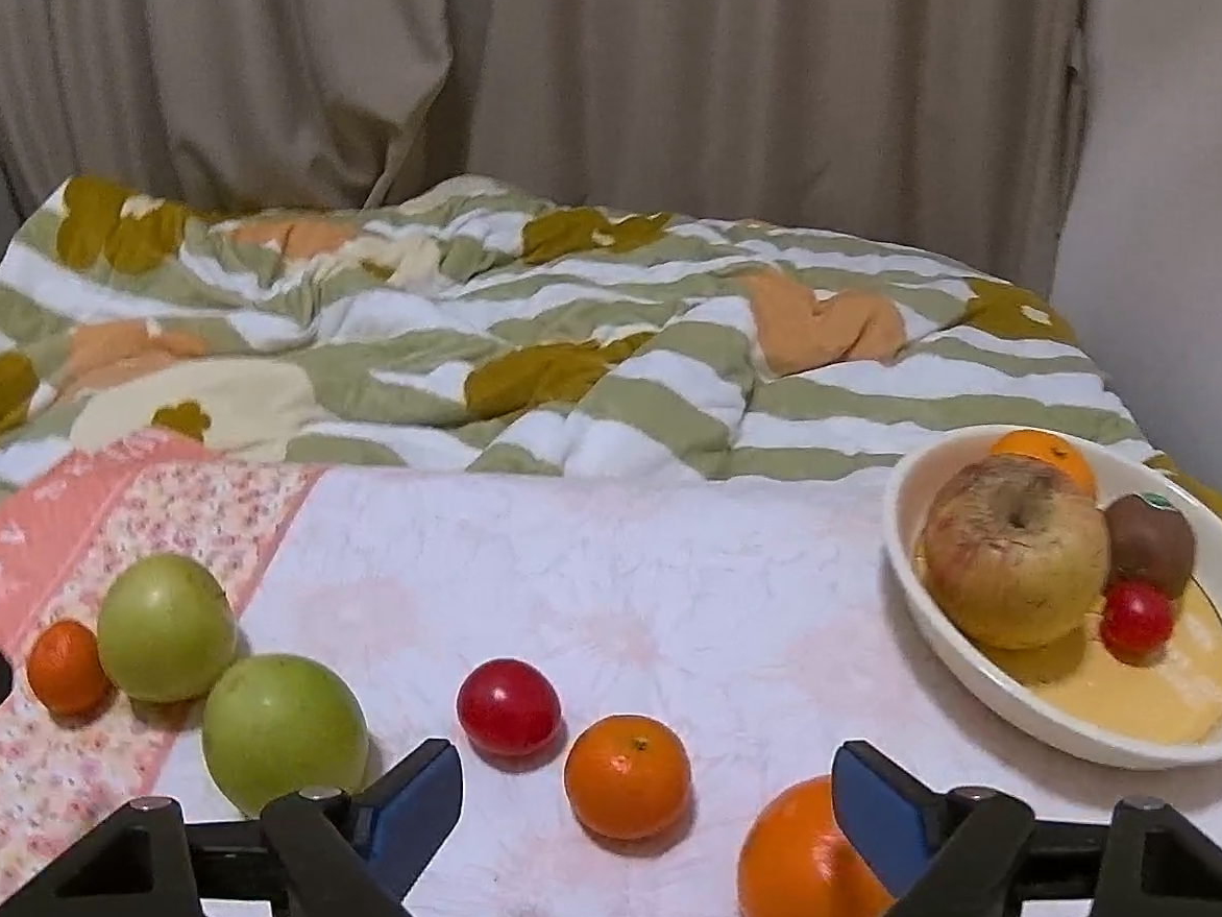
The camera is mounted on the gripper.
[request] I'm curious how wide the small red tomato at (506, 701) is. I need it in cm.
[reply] 3.1 centimetres wide.
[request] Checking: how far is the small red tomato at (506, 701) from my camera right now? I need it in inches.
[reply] Depth: 9.3 inches.
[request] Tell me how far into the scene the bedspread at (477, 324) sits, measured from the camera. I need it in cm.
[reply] The camera is 88.1 centimetres from the bedspread at (477, 324).
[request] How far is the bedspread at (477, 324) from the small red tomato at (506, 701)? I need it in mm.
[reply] Around 740 millimetres.
